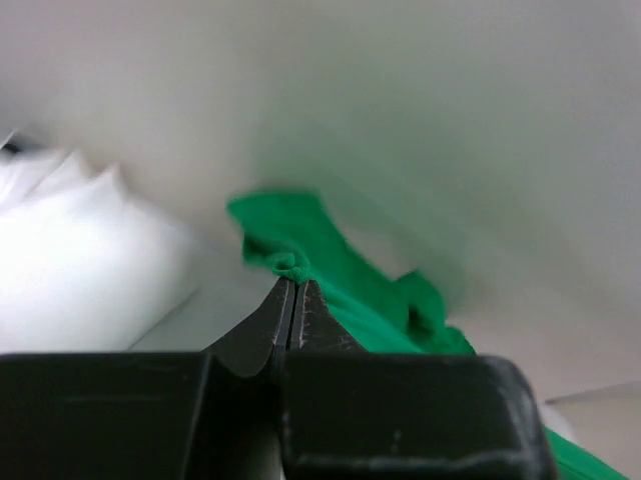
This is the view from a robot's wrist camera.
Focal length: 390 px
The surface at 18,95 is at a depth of 44.3 cm.
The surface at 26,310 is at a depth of 41.4 cm.
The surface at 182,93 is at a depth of 41.4 cm.
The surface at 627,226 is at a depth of 46.8 cm.
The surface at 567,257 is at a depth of 52.5 cm.
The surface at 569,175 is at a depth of 42.5 cm.
